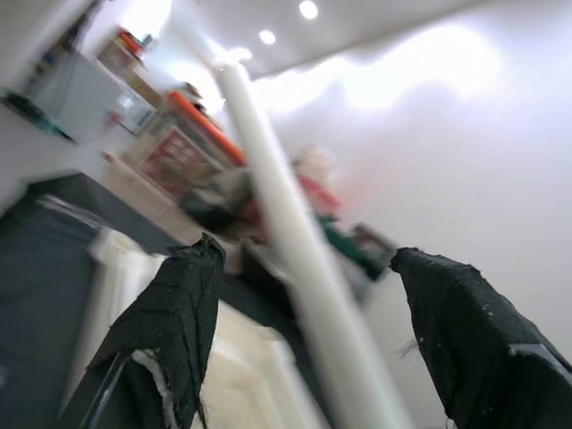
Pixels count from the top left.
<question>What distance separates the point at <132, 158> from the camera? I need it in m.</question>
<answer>About 1.164 m</answer>
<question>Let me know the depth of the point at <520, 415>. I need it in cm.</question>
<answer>About 6.2 cm</answer>
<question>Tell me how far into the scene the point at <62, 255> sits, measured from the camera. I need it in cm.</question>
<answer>About 47.2 cm</answer>
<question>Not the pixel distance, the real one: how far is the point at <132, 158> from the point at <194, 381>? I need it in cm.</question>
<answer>About 121.1 cm</answer>
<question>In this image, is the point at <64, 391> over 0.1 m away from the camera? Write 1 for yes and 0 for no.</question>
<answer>1</answer>
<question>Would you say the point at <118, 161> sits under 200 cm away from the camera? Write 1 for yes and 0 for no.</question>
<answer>1</answer>
